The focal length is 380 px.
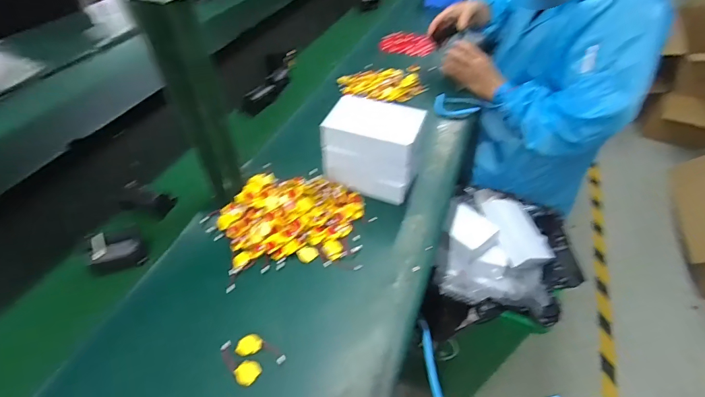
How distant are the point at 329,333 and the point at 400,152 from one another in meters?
0.27

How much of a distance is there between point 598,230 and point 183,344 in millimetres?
1628

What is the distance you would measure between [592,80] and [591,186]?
129.3 centimetres

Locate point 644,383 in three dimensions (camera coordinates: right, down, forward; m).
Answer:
(1.115, 0.707, 1.410)

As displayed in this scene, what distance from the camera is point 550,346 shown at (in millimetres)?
1241

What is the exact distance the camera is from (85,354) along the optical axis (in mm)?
423

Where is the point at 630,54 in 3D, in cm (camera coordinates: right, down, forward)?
(49.2, -25.4, 66.3)

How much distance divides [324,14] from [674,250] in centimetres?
150.5

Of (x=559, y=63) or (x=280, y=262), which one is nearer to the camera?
(x=280, y=262)

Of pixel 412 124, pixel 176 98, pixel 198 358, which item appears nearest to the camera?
pixel 198 358

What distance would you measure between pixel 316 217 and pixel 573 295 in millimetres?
1097

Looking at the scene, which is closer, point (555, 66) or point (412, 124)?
point (412, 124)

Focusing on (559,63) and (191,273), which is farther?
(559,63)

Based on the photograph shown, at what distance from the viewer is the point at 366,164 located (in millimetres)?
589

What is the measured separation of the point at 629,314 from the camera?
4.893ft

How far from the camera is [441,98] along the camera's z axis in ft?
2.73

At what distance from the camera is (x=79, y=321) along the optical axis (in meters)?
0.51

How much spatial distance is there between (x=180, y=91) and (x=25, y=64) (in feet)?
3.54

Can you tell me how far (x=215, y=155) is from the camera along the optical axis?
0.53 metres

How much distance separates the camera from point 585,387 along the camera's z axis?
1.17 m

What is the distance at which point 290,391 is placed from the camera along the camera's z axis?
42.7cm

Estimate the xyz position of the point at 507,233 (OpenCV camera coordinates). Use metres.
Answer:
(0.316, 0.071, 0.762)

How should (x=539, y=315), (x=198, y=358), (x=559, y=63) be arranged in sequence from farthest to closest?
(x=559, y=63), (x=539, y=315), (x=198, y=358)
